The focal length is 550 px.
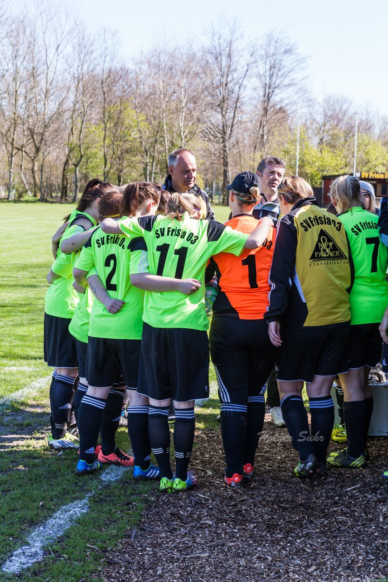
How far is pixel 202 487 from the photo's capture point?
3871 millimetres

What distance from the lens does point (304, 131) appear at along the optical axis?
198 ft

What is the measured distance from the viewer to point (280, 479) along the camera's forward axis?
3.94 metres

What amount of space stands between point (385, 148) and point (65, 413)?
78048 millimetres

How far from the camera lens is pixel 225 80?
6297 cm

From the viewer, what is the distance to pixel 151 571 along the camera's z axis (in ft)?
9.45

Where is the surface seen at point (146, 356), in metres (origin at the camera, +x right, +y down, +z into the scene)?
(-0.32, 0.45, 3.75)

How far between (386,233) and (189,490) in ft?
7.36

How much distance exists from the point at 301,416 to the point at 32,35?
63802 millimetres

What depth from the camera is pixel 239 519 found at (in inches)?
133

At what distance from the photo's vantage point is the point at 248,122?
67625mm

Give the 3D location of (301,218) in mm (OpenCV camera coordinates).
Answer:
(755, -507, 3818)

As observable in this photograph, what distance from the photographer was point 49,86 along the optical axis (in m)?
60.8

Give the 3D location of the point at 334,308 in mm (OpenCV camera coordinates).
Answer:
(987, 120, 3832)

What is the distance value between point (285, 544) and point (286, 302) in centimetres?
150

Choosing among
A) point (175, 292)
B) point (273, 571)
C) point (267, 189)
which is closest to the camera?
point (273, 571)

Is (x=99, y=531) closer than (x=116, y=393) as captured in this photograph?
Yes

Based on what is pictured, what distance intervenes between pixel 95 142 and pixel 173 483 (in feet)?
204

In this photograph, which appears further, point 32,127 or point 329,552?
point 32,127

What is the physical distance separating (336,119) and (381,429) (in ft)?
263

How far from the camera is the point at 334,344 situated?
3867 mm

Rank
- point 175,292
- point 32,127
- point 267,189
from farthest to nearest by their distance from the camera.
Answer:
1. point 32,127
2. point 267,189
3. point 175,292
